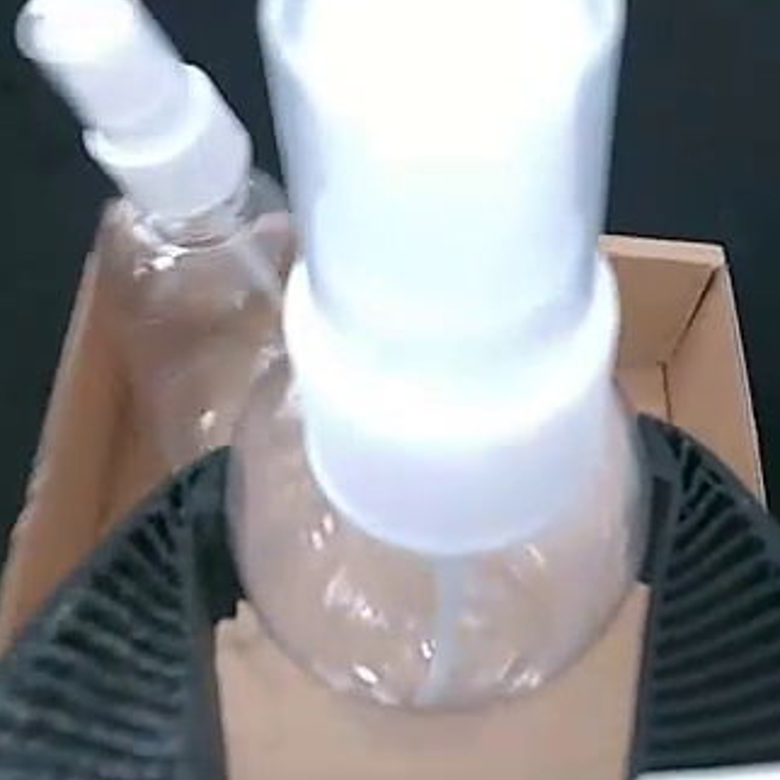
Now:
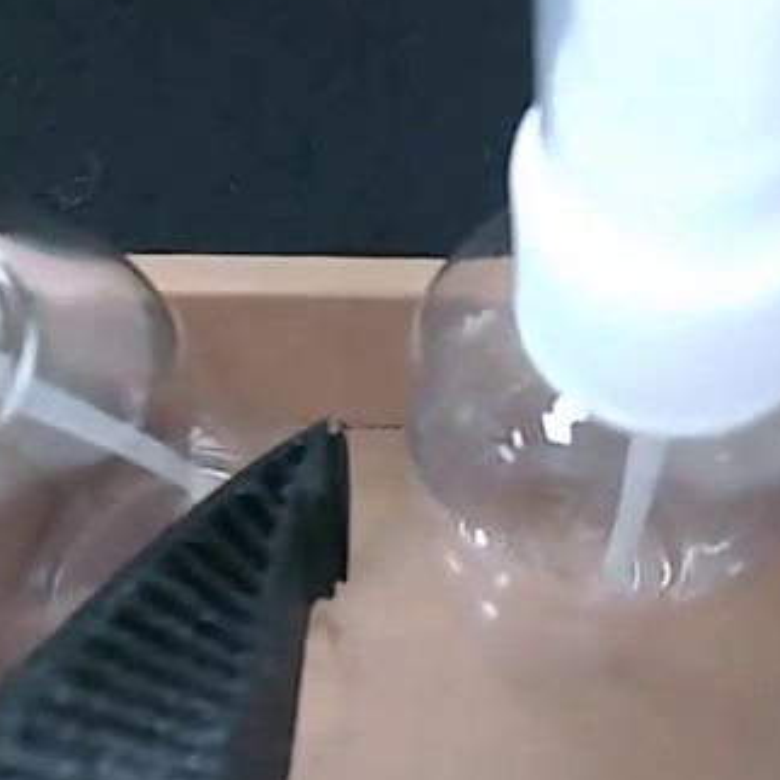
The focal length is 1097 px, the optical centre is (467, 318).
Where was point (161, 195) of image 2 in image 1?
hidden
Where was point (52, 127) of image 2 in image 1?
hidden
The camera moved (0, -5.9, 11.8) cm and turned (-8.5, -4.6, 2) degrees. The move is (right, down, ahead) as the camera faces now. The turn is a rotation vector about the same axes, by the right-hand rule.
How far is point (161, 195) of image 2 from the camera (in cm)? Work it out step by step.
Match in image 1: hidden, so can't triangulate
Depth ≈ 20.6 cm
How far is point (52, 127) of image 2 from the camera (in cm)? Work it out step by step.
Match in image 1: hidden, so can't triangulate
Depth ≈ 21.1 cm
